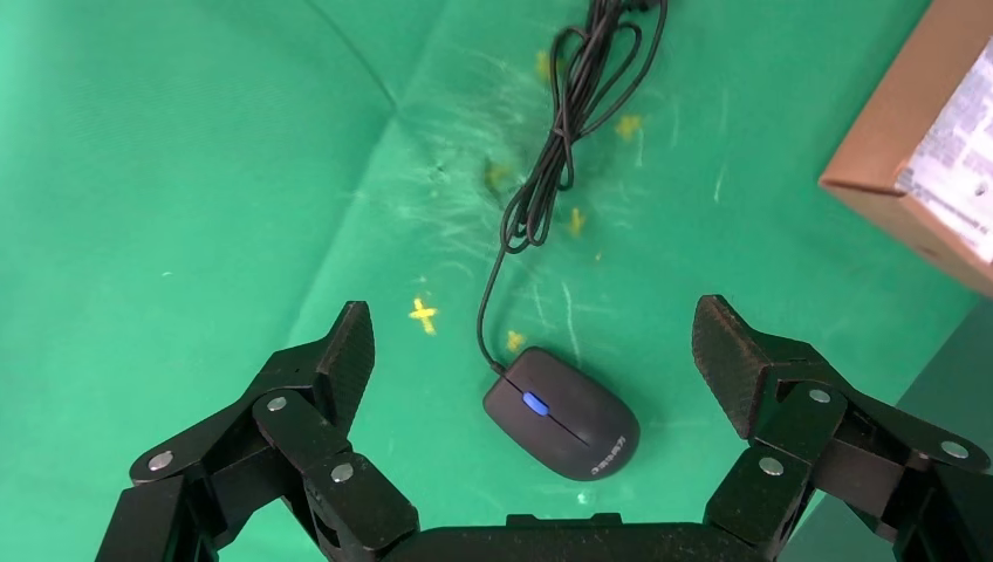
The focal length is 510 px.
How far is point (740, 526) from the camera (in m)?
0.070
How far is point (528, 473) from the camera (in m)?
0.343
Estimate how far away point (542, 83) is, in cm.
25.9
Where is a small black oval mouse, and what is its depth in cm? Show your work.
Position in the image: (563, 418)
Edge pixels: (532, 454), (590, 377)
Size in pixels = √((590 − 532)² + (454 − 377)²) = 96 px
Real size ≈ 6.0 cm
Distance = focal length × real size ÷ size in pixels = 510 × 6.0 ÷ 96 = 31.9 cm
